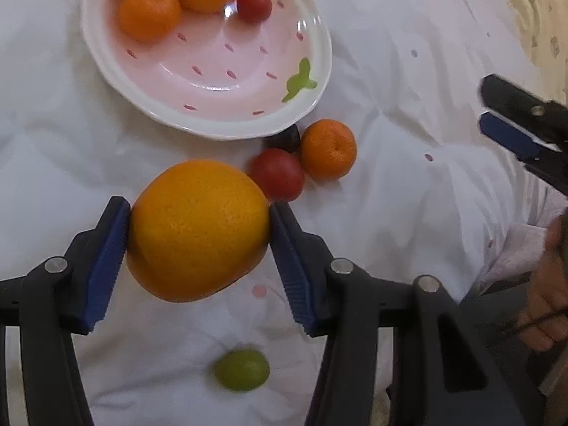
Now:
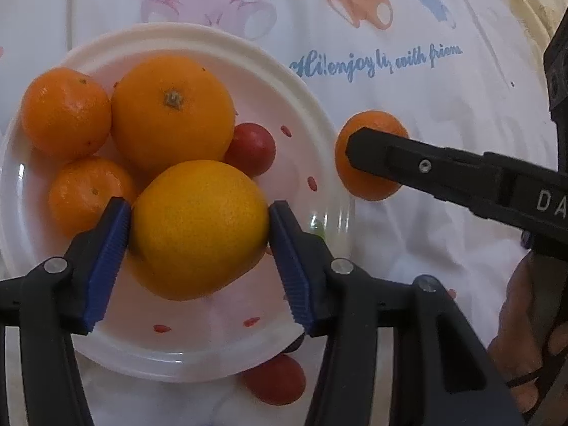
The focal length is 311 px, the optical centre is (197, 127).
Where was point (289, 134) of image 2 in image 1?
[282, 6]
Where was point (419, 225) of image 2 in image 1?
[392, 96]
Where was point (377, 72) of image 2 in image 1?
out of view
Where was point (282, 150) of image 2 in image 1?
[277, 16]
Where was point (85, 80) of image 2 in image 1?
out of view
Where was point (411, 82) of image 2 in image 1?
[382, 0]
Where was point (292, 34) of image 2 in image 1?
out of view
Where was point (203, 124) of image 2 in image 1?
out of view
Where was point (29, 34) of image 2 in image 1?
out of view
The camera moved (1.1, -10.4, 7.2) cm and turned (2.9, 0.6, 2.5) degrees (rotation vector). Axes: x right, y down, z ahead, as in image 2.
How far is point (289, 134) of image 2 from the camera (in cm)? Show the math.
Same point in image 1: (282, 6)
Lens distortion: too large to triangulate
Estimated depth ≈ 19.4 cm
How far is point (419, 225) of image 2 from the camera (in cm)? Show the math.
Same point in image 1: (392, 96)
Lens distortion: too large to triangulate
Estimated depth ≈ 19.2 cm
